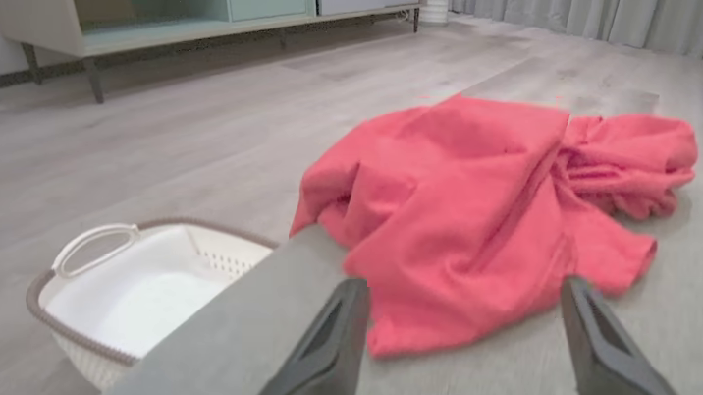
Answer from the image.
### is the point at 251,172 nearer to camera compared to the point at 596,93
yes

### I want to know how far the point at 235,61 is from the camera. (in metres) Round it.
around 2.2 m

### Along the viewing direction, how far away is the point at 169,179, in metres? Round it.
around 1.2 m

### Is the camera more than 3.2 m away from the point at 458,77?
no

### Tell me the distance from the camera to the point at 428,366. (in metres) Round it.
around 0.2 m

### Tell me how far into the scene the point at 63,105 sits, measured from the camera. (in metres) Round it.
around 1.7 m

